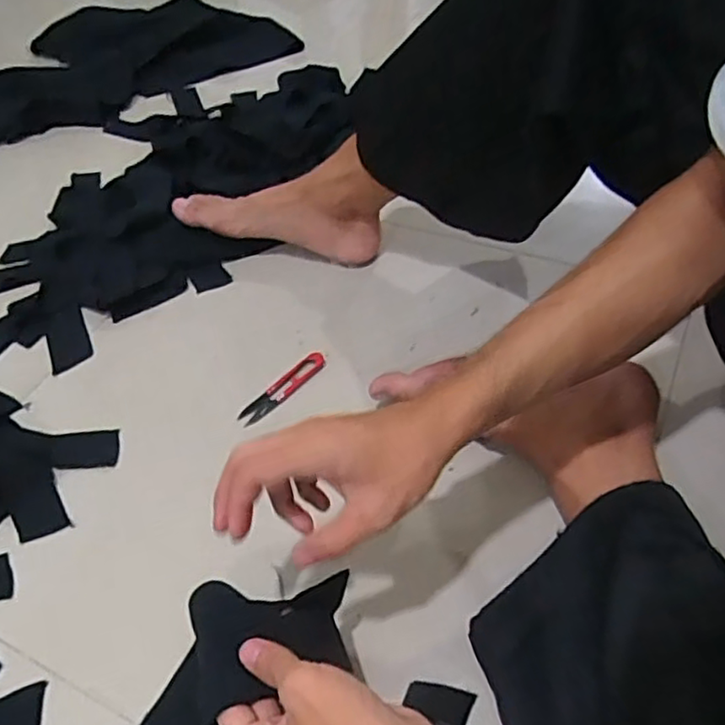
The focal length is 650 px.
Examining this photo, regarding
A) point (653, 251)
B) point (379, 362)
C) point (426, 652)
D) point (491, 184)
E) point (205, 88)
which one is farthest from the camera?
point (205, 88)

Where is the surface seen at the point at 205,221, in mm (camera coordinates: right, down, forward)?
(-193, -174, 800)

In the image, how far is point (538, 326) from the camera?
415 millimetres

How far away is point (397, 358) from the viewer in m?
0.684

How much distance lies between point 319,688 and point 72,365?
493 millimetres

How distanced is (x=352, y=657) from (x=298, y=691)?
14.0cm

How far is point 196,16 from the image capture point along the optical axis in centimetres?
125.7

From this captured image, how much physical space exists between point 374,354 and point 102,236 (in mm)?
402

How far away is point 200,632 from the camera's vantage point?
0.485 m

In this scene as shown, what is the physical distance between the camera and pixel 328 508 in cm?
44.6

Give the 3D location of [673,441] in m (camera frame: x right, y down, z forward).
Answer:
(0.282, 0.071, 0.590)

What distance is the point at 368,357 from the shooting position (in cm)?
69.0

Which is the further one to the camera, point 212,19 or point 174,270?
point 212,19

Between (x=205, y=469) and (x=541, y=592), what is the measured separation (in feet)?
1.054

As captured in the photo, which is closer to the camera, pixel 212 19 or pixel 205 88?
pixel 205 88

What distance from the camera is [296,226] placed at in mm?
764

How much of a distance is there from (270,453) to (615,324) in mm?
237

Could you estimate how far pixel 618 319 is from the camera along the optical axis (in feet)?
1.391

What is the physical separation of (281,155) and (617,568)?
2.234 feet

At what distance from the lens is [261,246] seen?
795 mm

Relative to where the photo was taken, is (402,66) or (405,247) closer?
(402,66)

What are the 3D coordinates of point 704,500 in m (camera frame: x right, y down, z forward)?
(0.297, 0.120, 0.564)

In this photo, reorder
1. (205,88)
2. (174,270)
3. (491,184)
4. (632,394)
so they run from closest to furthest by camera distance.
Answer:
(632,394) < (491,184) < (174,270) < (205,88)
